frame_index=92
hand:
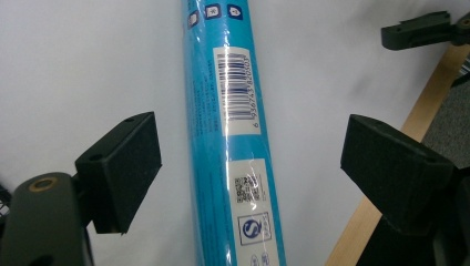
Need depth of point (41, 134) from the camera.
Around 189 mm.

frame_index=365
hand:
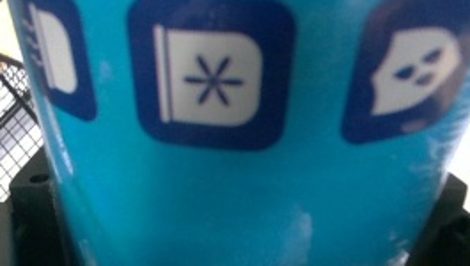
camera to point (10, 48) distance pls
About 323 mm.

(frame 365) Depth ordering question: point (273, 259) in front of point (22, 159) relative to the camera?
yes

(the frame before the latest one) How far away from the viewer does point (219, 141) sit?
About 146 mm.

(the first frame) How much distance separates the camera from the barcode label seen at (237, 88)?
Its depth is about 155 mm.

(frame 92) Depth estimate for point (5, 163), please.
Roughly 180 mm from the viewpoint.

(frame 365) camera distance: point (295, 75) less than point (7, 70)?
yes

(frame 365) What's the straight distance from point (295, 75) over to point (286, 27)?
approx 5 mm

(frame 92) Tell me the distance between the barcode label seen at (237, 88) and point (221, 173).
It comes to 55 mm.

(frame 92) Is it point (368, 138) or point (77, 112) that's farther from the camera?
I think point (77, 112).

